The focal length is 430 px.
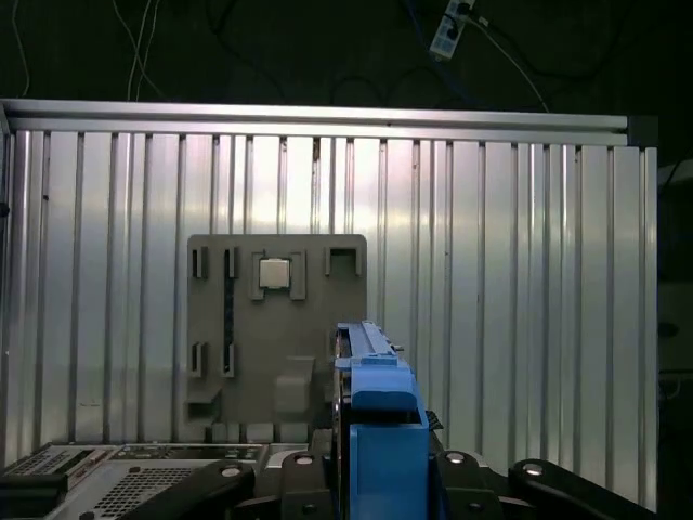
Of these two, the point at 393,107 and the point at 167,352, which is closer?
the point at 167,352

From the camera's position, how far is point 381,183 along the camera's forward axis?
0.516m

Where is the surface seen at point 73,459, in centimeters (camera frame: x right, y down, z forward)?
(-28.3, 20.4, 44.4)

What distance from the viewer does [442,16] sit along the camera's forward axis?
1.364 metres

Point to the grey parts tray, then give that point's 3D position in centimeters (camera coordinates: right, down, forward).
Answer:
[276, 325], at (-7.8, 7.0, 49.6)

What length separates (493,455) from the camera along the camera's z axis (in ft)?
1.669

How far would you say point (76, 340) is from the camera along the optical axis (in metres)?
0.499

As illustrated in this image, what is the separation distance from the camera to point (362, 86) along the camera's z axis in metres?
1.351

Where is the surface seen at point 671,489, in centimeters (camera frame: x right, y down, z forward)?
(102.9, 70.3, 133.6)

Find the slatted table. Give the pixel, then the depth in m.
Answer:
[521, 270], 0.516 m

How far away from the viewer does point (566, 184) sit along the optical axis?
521 millimetres

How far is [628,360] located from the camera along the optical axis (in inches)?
20.36

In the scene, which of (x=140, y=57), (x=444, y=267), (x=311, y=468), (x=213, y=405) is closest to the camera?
(x=311, y=468)

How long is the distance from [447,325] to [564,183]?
0.740 ft

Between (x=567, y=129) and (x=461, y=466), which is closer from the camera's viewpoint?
(x=461, y=466)

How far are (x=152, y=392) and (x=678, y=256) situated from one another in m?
1.528

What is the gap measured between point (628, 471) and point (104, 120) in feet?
2.482

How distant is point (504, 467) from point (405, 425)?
47.2 centimetres

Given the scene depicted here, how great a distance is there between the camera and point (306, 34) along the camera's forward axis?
1.347 meters
